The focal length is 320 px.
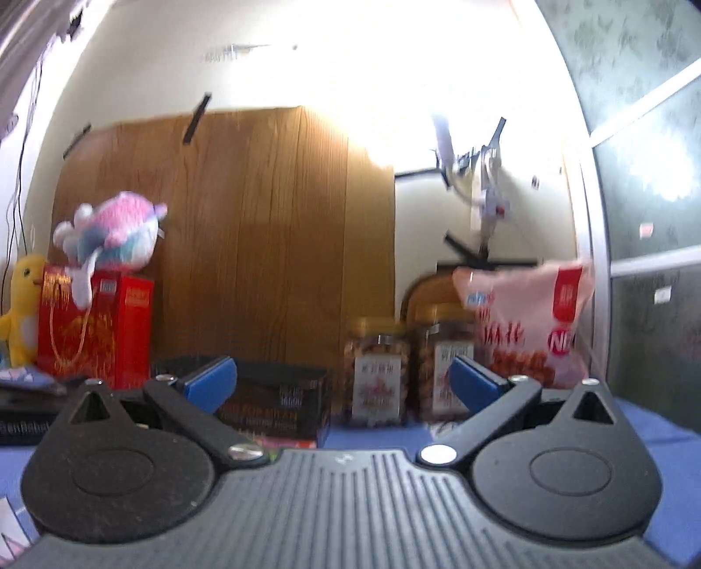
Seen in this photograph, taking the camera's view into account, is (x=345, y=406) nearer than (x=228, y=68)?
Yes

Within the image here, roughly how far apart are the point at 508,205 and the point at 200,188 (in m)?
0.535

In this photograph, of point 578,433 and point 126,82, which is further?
point 126,82

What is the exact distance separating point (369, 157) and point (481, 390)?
51.3cm

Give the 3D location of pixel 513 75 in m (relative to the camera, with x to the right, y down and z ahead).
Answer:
(0.422, -0.499, 0.597)

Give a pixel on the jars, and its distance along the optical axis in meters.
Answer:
(380, 383), 0.415 meters

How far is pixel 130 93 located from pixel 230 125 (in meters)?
0.319

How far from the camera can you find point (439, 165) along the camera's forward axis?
554 millimetres

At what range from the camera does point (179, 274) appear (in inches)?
20.49

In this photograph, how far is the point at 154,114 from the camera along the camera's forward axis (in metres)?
0.546

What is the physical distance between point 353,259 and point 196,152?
1.176 ft

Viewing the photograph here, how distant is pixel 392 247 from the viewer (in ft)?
1.764

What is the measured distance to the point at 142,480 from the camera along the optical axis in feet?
0.135

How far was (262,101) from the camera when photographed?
0.550m

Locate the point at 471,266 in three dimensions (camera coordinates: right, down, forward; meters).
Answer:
(0.226, -0.023, 0.533)

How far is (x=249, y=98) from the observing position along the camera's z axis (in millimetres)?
551

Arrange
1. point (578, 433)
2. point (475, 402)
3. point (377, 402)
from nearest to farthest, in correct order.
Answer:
point (578, 433)
point (475, 402)
point (377, 402)

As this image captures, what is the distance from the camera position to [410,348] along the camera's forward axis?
0.441 metres
